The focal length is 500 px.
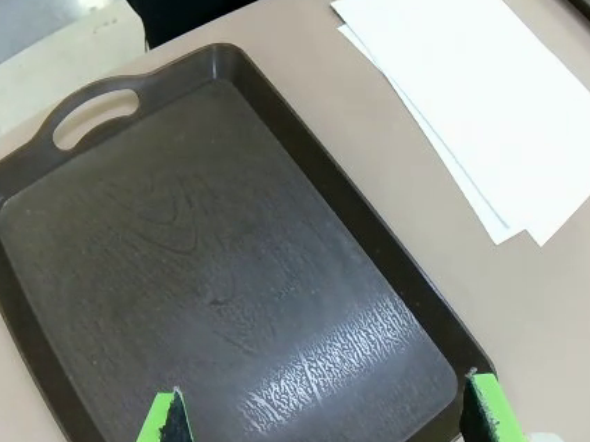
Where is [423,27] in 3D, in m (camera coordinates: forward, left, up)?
(0.510, -0.140, 0.212)

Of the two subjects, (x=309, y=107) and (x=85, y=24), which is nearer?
(x=309, y=107)

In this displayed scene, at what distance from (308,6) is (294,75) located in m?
0.099

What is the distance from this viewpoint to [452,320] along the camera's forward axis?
0.369 meters

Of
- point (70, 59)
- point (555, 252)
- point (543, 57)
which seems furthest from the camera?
point (70, 59)

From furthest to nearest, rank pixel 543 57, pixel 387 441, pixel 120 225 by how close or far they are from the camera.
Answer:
1. pixel 543 57
2. pixel 120 225
3. pixel 387 441

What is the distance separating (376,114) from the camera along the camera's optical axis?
460 mm

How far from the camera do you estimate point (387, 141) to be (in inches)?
17.73

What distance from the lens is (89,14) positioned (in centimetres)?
157.1

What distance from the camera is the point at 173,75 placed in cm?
43.3

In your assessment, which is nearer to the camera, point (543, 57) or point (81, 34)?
point (543, 57)

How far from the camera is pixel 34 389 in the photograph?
1.129ft

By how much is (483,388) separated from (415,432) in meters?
0.262

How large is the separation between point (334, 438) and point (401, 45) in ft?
1.260

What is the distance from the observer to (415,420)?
356 mm

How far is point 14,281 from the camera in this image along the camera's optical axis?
363 mm

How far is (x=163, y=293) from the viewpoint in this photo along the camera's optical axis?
375 millimetres

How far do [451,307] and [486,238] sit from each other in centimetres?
7.4

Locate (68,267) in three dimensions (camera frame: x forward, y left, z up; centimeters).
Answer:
(37.5, 18.1, -3.6)

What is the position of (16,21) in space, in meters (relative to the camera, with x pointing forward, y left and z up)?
(1.542, 1.013, 0.735)

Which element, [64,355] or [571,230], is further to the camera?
[571,230]

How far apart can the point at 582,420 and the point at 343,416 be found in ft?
0.728

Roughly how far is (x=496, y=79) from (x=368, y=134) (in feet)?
0.555
